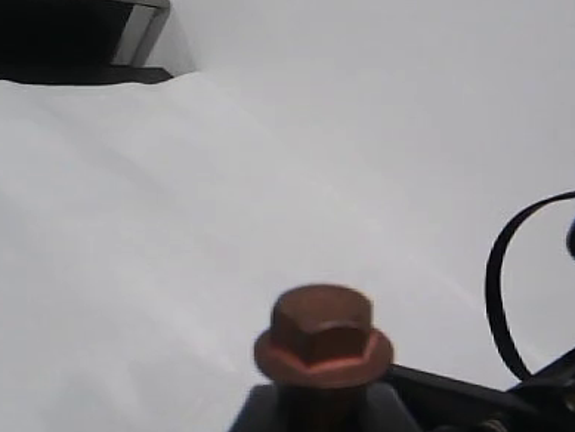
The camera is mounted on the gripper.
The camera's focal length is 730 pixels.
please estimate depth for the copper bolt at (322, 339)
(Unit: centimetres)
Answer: ~9.7 cm.
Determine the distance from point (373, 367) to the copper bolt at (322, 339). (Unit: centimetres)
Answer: ~0.9 cm.
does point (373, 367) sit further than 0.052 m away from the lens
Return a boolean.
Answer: True
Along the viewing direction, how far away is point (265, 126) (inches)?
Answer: ~31.7 in.
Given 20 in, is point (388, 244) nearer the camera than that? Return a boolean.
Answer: False
